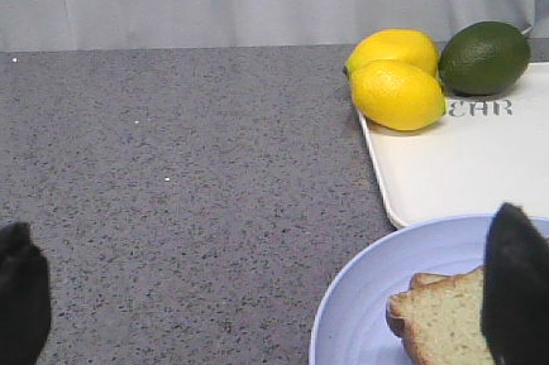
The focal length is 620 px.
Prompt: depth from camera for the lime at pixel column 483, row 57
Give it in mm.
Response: Roughly 550 millimetres.

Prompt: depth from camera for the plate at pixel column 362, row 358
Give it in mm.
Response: Roughly 314 millimetres.

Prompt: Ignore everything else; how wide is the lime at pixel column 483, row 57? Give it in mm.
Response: Around 78 millimetres across.

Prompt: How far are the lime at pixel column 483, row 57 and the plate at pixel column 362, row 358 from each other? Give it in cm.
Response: Close to 32.9 centimetres.

